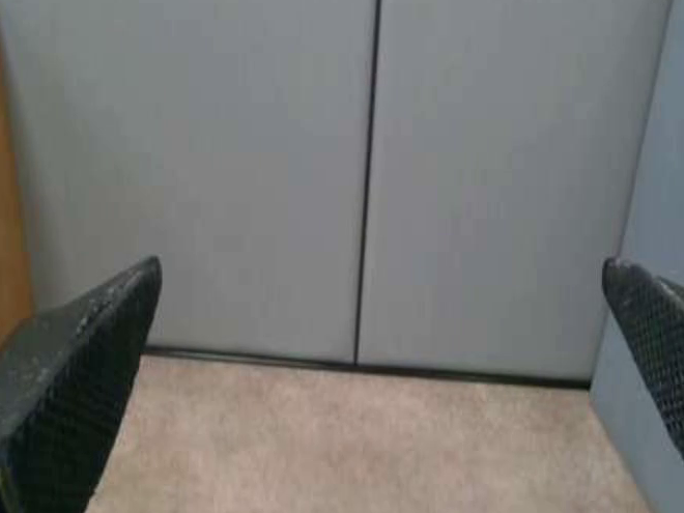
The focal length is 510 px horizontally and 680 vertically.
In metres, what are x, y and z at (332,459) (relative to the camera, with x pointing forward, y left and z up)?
(0.705, 0.014, -0.213)

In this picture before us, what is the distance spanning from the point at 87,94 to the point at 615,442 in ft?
2.915

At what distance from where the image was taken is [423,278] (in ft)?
2.696

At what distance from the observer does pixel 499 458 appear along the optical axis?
729mm

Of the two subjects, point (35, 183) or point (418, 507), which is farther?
point (35, 183)

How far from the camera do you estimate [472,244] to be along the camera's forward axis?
79.9 centimetres

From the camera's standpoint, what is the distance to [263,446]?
0.718m

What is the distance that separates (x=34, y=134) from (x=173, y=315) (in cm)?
29.9

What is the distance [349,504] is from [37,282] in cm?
59.9

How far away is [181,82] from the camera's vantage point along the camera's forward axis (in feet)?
2.412

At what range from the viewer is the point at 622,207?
2.527 ft

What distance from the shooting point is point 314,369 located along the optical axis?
87.7 cm

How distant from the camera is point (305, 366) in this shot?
87.7 cm

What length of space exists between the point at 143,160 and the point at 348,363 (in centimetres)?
41.8

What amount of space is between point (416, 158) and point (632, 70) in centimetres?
31.3

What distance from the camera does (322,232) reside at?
803 millimetres

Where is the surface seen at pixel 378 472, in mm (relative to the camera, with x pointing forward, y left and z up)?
(692, -50, -222)

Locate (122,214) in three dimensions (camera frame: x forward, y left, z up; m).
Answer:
(0.803, 0.351, 0.051)

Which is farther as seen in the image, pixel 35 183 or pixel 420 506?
pixel 35 183

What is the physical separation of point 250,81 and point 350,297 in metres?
0.303

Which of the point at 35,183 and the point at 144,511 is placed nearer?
the point at 144,511
